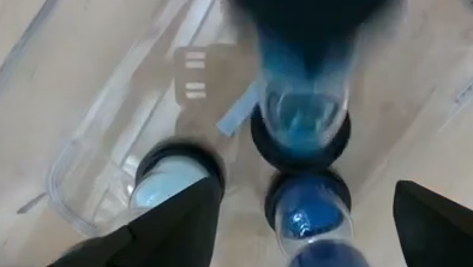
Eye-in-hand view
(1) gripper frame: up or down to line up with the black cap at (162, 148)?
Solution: down
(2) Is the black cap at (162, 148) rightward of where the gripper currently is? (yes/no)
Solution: no
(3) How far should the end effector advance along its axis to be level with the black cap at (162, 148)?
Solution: about 88 millimeters
